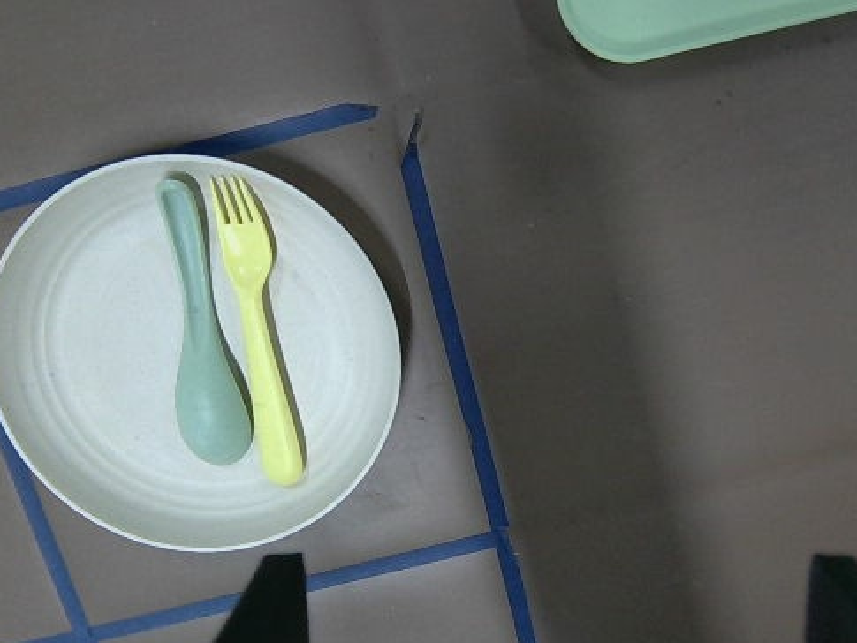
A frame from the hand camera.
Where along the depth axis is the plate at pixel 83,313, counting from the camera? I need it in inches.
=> The estimated depth of the plate at pixel 83,313 from the camera is 16.5 inches.
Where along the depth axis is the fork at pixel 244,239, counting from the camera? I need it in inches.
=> The estimated depth of the fork at pixel 244,239 from the camera is 15.9 inches.
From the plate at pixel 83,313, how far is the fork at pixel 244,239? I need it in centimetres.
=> The real-world distance between the plate at pixel 83,313 and the fork at pixel 244,239 is approximately 9.5 centimetres.
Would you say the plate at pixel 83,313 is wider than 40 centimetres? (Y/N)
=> N
